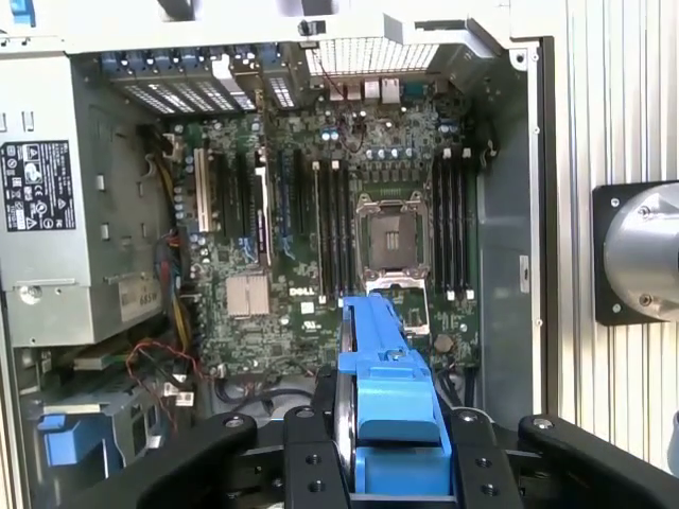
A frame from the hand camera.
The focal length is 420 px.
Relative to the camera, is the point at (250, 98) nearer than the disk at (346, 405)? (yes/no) no
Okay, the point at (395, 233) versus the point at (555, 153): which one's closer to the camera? the point at (555, 153)
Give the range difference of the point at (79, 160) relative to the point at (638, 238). -5.4 inches
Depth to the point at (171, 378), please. 15.5 inches
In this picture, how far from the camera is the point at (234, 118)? 17.5 inches
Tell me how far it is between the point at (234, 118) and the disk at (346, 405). 15.6 inches
